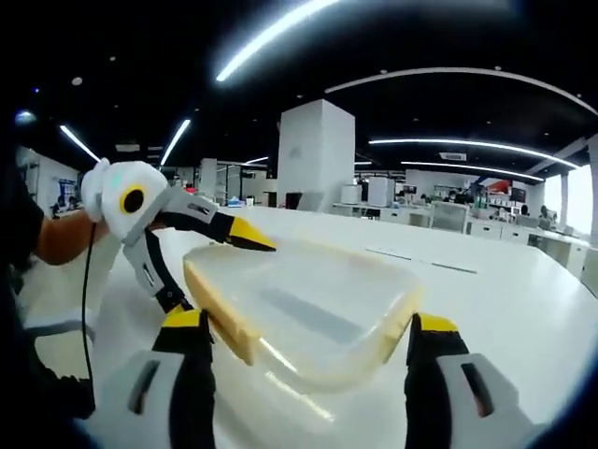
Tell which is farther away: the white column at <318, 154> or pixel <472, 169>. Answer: Looks like pixel <472, 169>.
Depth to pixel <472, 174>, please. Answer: 4.14 metres, roughly.
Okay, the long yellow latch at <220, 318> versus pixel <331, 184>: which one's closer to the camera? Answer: The closer one is the long yellow latch at <220, 318>.
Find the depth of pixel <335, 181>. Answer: 3.03 metres, roughly.
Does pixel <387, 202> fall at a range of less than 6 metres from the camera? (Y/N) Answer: Y.
